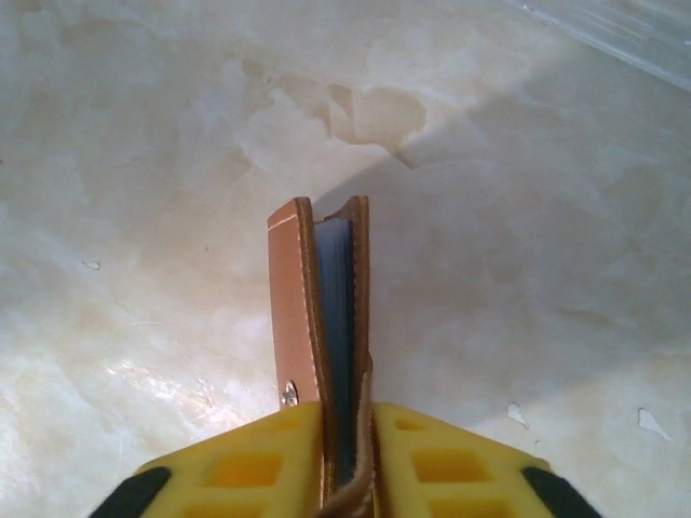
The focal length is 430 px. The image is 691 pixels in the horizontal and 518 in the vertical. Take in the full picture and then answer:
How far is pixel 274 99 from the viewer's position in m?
0.17

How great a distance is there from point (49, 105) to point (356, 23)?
129 millimetres

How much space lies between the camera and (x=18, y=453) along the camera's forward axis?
172 millimetres

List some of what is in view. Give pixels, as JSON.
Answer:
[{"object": "wallet", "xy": [325, 325]}, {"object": "metal snap", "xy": [289, 396]}]

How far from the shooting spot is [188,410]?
170mm

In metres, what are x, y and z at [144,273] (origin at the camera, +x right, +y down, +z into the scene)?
(-0.081, 0.004, 0.170)

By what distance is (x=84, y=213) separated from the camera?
0.561ft

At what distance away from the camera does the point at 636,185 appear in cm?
16.4

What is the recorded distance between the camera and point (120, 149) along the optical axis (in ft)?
0.56

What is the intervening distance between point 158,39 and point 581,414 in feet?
0.74

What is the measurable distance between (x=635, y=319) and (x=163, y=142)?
200mm

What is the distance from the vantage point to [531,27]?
164 millimetres

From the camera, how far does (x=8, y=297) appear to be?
0.565 ft

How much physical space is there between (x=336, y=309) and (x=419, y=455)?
0.05 metres

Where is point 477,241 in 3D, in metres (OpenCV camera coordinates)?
(0.052, -0.009, 0.166)
